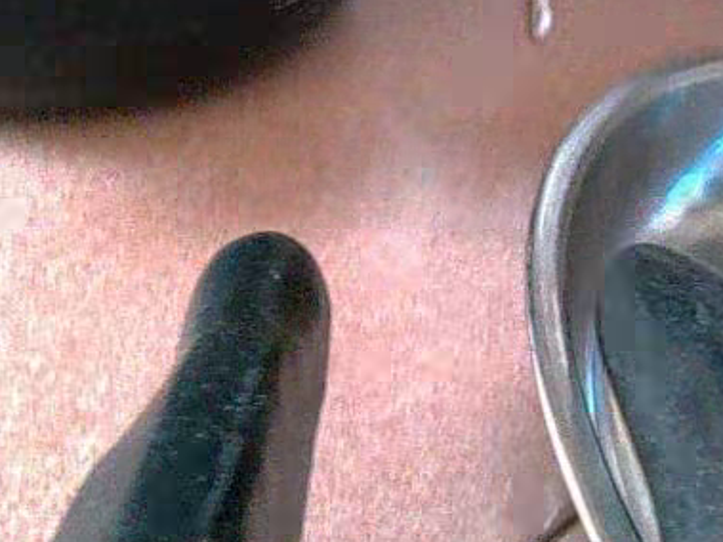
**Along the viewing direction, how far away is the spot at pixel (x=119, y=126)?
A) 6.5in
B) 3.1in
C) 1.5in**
A

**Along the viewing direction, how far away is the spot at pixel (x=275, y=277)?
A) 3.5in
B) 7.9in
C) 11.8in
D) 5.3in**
A

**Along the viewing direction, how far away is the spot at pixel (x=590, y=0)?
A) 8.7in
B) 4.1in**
A

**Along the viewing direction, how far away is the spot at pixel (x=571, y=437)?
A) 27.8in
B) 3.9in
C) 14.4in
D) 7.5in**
B

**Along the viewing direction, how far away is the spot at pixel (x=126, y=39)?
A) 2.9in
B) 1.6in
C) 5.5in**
C

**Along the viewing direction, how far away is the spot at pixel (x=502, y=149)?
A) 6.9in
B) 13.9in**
A

